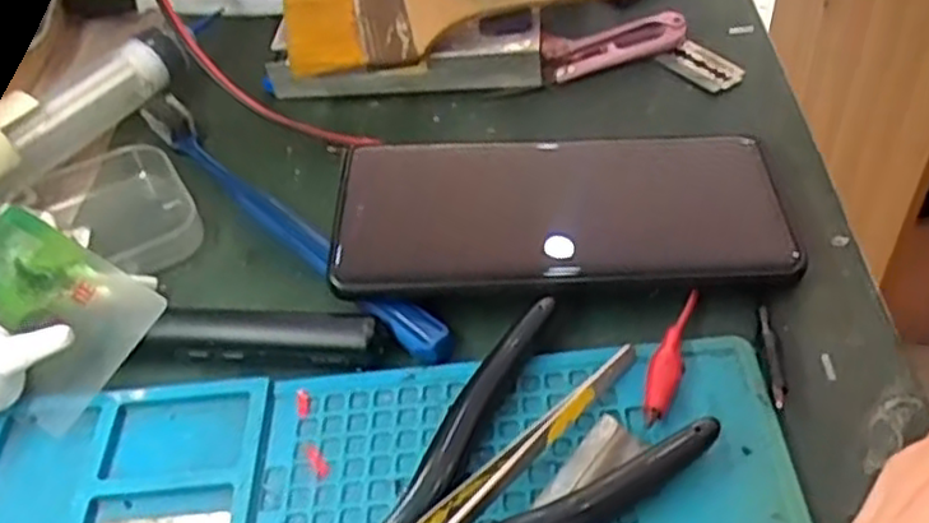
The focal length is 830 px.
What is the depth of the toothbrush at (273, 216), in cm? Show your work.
Opposite edges: (149, 102), (447, 357)
Actual size across the line of sight ≈ 15.1 cm
Size in pixels = √((447 - 149)² + (357 - 102)²) = 392 px
Distance from the camera = focal length · actual size / size in pixels = 830 · 15.1 / 392 = 32.0 cm
